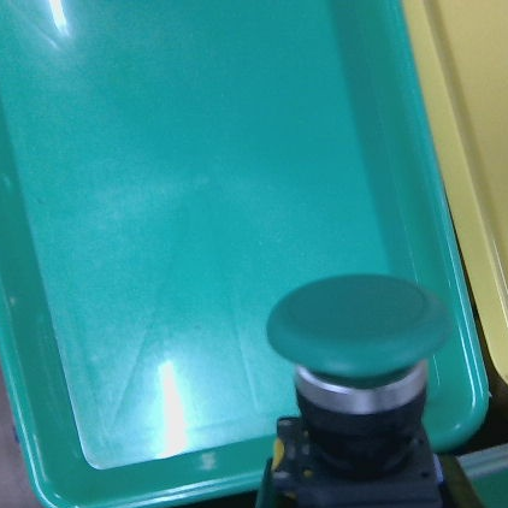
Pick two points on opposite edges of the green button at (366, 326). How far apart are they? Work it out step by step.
True size ≈ 4.0 cm
Edge pixels: (267, 326), (447, 326)
Size in pixels = 447 − 267 = 180 px
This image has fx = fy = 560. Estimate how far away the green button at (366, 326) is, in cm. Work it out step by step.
Depth = focal length × true size / size in pixels = 560 × 4.0 / 180 = 12.4 cm
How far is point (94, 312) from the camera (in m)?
0.32
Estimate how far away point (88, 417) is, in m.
0.32
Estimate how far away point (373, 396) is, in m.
0.11
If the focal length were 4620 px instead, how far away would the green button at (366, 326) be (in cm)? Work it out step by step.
Depth = focal length × true size / size in pixels = 4620 × 4.0 / 180 = 102.7 cm
